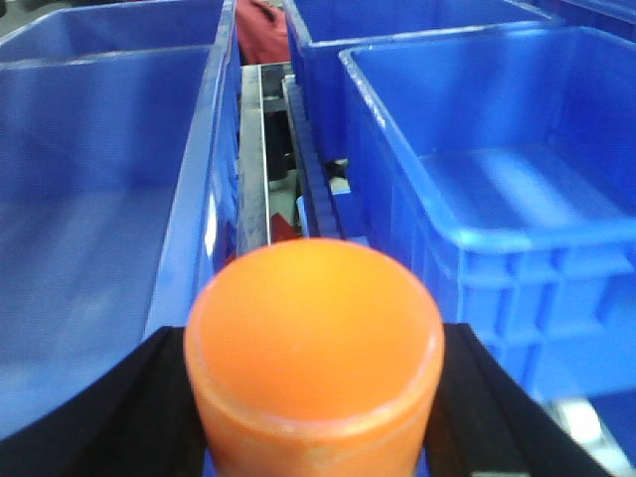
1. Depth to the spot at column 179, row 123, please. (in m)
0.618m
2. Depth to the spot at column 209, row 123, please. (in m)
0.384m
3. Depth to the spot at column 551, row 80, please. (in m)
0.646m
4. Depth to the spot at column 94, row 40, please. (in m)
0.874m
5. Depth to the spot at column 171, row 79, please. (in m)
0.589m
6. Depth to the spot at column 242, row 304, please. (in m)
0.089m
